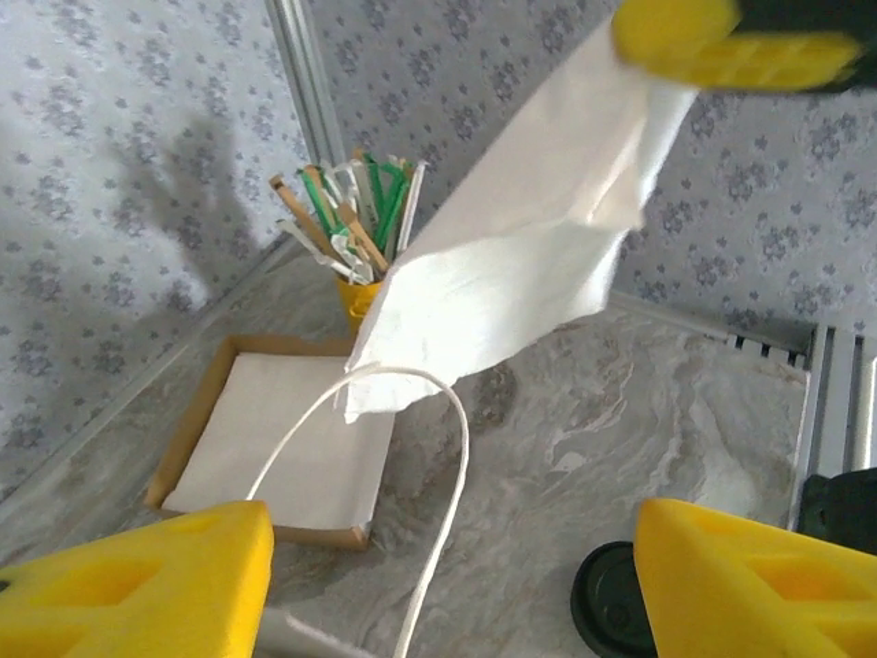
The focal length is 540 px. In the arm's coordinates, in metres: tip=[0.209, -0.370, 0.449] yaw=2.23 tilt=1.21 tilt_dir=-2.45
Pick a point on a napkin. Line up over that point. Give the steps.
Napkin: at (515, 257)
Spot straight below the gripper: below the picture
Gap right in the picture ≈ 0.019 m
Gap up in the picture ≈ 0.097 m
Picture right, in the arm's axes = (cos(yaw), sin(yaw)) = (cos(2.23), sin(2.23)) = (-0.612, 0.790)
Picture up, in the arm's axes = (-sin(yaw), cos(yaw)) = (-0.790, -0.612)
Move = gap right × picture right + gap up × picture up = 0.019 × (-0.612, 0.790) + 0.097 × (-0.790, -0.612) = (-0.088, -0.044) m
Goal = tip + move = (0.209, -0.370) + (-0.088, -0.044) = (0.121, -0.414) m
Distance to move = √((-0.088)² + (-0.044)²) = 0.098 m
Lined up before the move (within 0.02 m)? 0.098 ≥ 0.02, so no
